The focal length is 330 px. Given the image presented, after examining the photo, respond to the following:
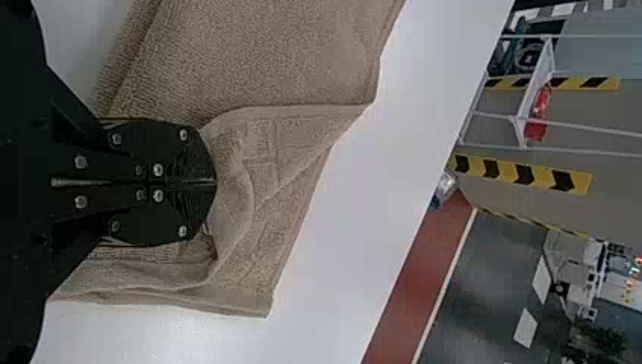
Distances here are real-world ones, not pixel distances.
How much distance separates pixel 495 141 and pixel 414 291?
1.199 m

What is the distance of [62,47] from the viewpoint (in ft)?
0.564

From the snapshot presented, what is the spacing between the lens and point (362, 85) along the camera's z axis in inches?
11.61

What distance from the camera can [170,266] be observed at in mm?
209

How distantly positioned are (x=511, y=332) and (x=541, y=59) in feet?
15.975

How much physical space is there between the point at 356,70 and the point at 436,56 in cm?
16.6

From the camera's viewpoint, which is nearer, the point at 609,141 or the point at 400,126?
the point at 400,126

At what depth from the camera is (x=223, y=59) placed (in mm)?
204

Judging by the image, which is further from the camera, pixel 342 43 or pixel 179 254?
pixel 342 43

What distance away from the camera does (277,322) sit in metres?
0.302

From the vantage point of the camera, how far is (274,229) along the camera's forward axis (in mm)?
263

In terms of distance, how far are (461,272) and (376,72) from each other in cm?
313.5

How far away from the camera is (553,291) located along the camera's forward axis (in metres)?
7.514

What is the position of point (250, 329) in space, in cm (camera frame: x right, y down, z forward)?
(-6.5, 12.9, 28.3)

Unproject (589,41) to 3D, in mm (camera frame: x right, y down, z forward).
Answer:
(1620, -852, 2001)

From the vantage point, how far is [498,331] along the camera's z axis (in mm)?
4580

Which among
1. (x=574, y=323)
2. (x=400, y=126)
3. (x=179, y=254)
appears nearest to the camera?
(x=179, y=254)

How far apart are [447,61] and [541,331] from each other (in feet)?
30.224

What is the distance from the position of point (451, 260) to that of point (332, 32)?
2885mm

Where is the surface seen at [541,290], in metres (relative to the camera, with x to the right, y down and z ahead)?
(4.242, 2.162, 6.414)

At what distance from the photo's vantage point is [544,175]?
6.057ft

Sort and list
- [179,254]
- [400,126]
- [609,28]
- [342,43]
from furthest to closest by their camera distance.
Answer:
[609,28]
[400,126]
[342,43]
[179,254]

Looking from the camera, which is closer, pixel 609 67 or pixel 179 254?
pixel 179 254
